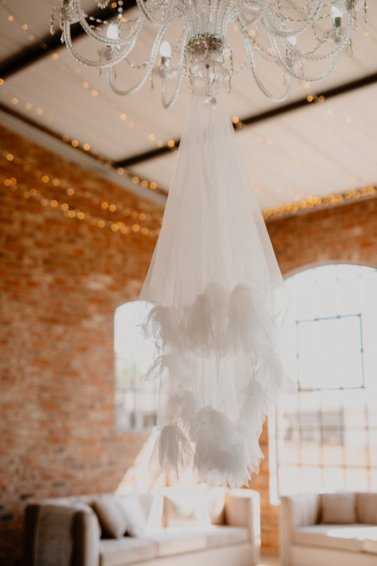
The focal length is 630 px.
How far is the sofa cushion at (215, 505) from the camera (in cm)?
625.0
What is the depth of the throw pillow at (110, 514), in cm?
528.5
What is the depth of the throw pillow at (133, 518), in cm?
552.3
